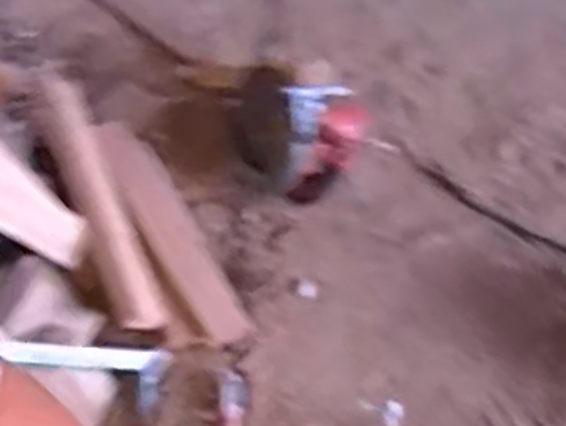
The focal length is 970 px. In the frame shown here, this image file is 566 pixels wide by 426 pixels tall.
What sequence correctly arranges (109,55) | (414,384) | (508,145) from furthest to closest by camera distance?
1. (109,55)
2. (508,145)
3. (414,384)

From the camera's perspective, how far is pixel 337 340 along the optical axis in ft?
4.81

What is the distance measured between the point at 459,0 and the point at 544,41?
0.17 meters

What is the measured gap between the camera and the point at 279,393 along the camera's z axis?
4.701 ft

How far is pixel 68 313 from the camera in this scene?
1.47 meters

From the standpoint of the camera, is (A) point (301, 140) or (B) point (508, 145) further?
(B) point (508, 145)

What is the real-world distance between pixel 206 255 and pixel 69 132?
294 millimetres

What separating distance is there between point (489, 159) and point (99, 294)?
66.0cm

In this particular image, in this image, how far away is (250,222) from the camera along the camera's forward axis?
5.148 ft

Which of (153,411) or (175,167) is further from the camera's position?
(175,167)

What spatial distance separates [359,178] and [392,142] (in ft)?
0.28

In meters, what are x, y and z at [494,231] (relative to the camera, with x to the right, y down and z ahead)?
(0.336, 0.030, 1.527)

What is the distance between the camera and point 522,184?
1.56 metres

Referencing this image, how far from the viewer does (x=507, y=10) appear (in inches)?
69.59

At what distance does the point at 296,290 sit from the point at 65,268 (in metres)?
0.35

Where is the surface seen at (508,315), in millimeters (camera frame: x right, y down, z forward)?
(343, 155, 1455)

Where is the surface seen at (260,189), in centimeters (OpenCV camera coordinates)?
(-3.6, -3.8, 158.8)

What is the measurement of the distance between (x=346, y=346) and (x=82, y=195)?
473 millimetres

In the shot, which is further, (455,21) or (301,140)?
(455,21)

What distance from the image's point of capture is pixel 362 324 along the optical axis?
4.861ft

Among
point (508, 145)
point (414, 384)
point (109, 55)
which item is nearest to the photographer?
point (414, 384)

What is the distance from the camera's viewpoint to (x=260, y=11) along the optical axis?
181.5 centimetres

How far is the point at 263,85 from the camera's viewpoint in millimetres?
1569
